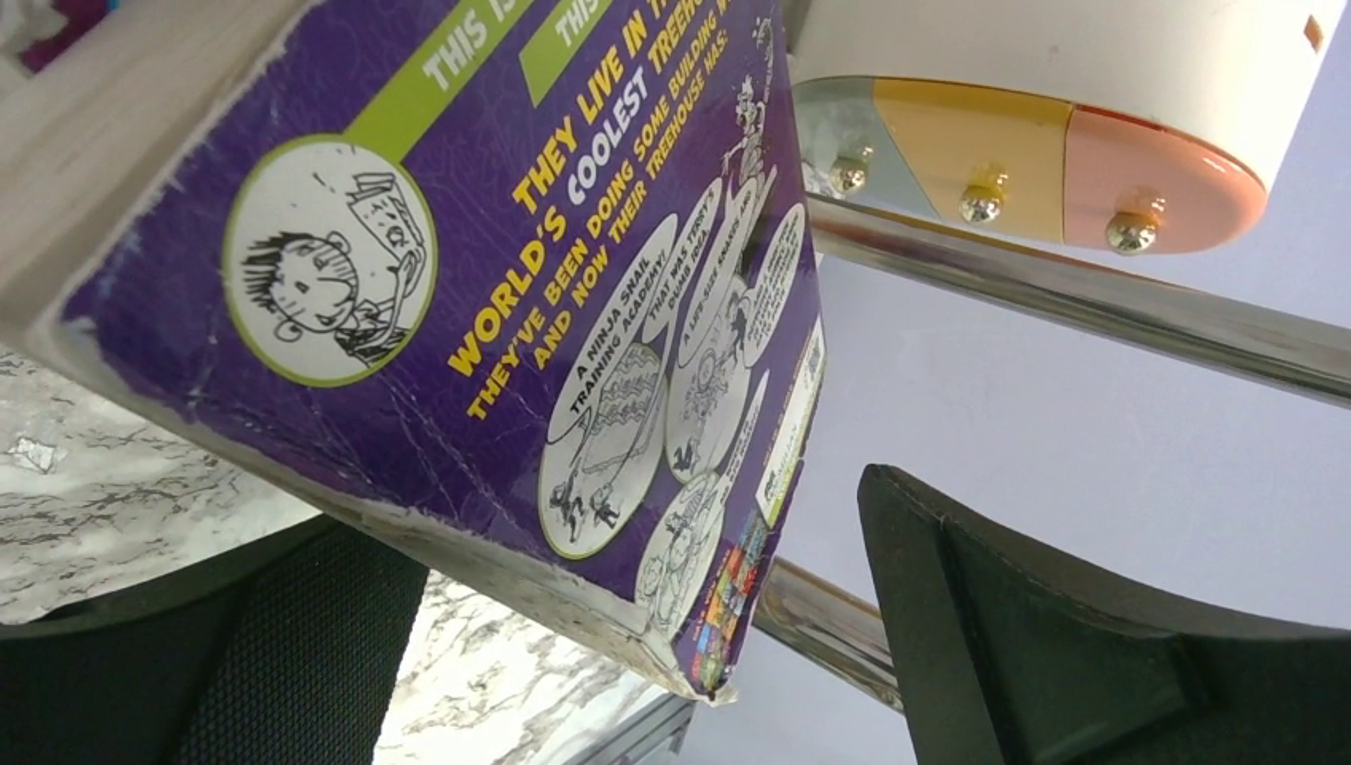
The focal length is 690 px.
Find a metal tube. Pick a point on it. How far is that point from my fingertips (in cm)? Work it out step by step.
Where the fingertips would meet: pixel (648, 477), depth ~ 14.9 cm
Metal tube: pixel (1259, 343), depth ~ 23.2 cm
Forward = object depth - fingertip depth = 23.2 - 14.9 = 8.3 cm
Right of the fingertips ~ 20.3 cm
Down from the fingertips ~ -3.5 cm
Straight-line distance = sqrt(forward**2 + right**2 + down**2) = sqrt(8.3**2 + 20.3**2 + (-3.5)**2) = 22.2 cm
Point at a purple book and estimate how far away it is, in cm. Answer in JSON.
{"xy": [448, 290], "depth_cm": 8.3}
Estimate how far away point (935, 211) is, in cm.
43.6
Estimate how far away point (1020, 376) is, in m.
0.55
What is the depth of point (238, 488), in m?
0.23
